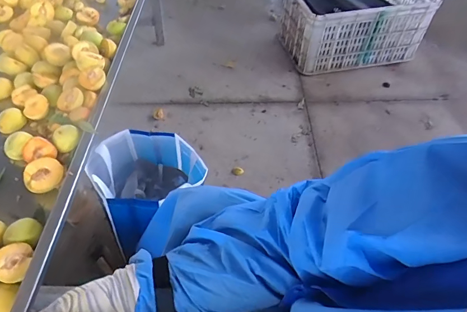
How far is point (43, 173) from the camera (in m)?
0.631
